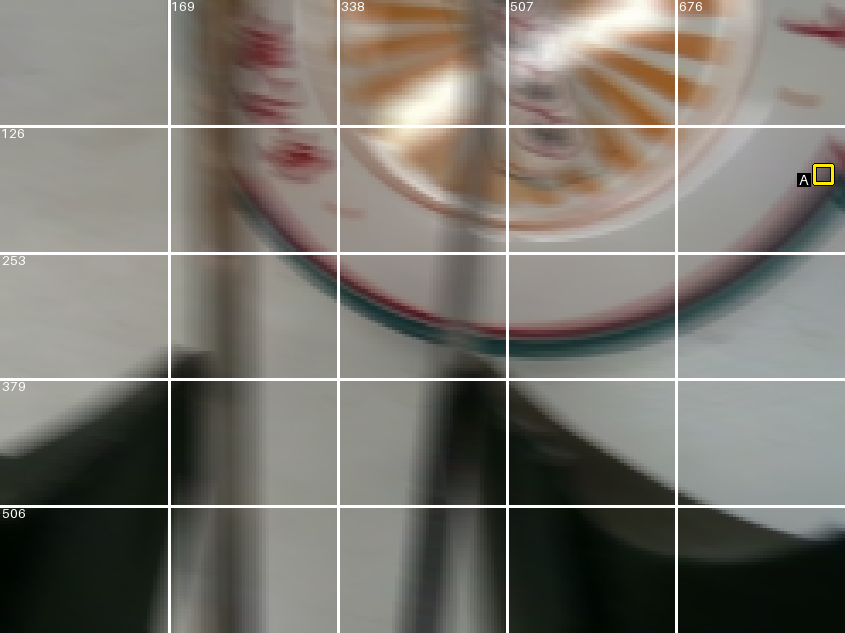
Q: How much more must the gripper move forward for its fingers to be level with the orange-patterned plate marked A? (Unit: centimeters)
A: roughly 7.7 centimetres
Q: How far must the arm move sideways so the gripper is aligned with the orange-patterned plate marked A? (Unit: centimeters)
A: right 12.9 centimetres
